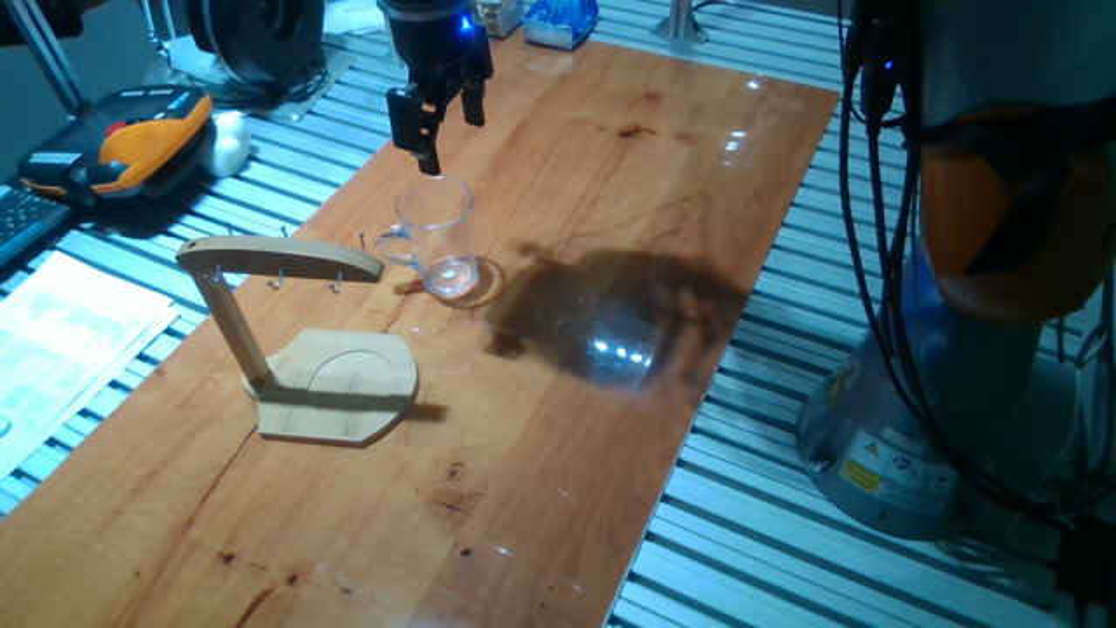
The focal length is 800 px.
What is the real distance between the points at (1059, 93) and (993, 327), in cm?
14.6
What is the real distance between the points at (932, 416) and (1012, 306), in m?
0.187
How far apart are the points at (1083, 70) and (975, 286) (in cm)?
13.4
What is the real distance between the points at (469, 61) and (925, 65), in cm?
47.5
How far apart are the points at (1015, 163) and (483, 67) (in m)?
0.522
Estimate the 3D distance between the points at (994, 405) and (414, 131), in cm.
54.5
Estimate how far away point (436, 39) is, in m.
0.705
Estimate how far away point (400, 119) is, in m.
0.734
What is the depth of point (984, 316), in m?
0.506
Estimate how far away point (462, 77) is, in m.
0.781
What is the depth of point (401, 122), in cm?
73.6
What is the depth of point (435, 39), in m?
0.704
